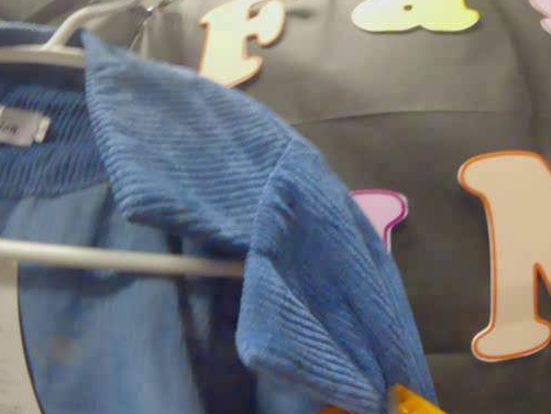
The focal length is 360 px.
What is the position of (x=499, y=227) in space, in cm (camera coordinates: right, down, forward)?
(28.1, 2.5, 37.6)

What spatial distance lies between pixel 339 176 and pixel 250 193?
1.201ft

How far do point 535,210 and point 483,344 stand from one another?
0.215m

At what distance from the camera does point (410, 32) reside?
1.752 feet

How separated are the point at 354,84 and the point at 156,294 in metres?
0.500

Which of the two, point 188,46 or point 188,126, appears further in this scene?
point 188,46

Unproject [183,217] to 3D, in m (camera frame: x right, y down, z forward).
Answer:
(-0.033, 0.004, 0.121)

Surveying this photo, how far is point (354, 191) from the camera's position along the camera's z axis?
18.48 inches

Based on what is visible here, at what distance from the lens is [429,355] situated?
381 mm

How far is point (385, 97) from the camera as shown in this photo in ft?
1.629

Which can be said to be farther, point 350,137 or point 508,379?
point 350,137

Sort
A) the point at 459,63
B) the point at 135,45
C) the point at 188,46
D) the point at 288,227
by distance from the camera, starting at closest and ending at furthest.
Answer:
the point at 288,227
the point at 459,63
the point at 188,46
the point at 135,45

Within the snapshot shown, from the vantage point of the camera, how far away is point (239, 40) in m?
0.659

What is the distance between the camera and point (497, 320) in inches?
14.12

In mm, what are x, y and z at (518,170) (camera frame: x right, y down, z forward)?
(310, -64, 374)

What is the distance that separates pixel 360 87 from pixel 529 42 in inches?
13.90

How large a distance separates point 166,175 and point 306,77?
0.507m

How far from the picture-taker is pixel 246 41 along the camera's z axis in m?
0.655

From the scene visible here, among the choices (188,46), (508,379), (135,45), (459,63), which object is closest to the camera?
(508,379)

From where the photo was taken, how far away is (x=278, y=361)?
0.301 ft

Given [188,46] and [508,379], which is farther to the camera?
[188,46]

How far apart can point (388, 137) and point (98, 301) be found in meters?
0.442

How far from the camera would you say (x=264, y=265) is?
0.111 metres
